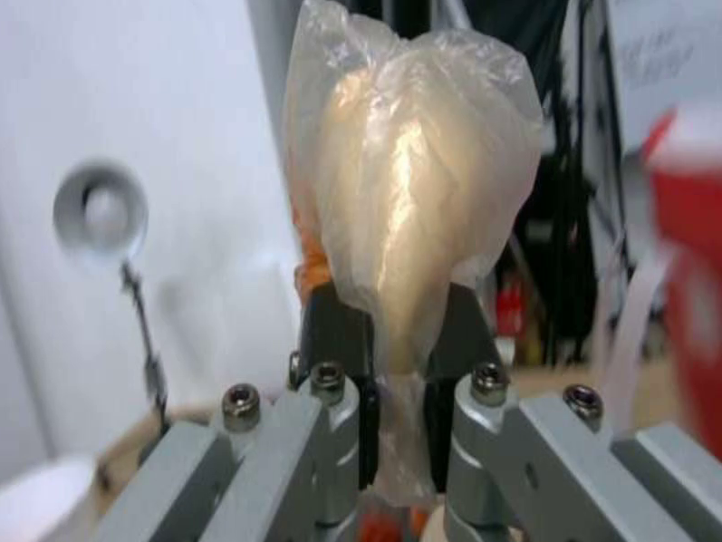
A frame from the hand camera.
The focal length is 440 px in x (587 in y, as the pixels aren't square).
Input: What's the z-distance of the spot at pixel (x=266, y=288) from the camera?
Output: roughly 89 centimeters
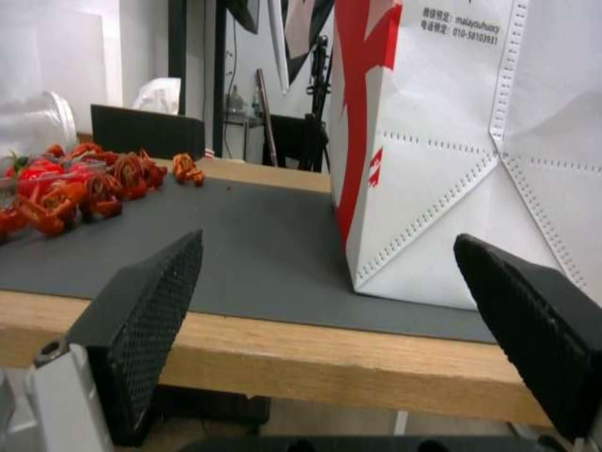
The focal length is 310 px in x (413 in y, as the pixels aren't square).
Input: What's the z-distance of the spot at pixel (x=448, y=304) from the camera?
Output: roughly 25 centimeters
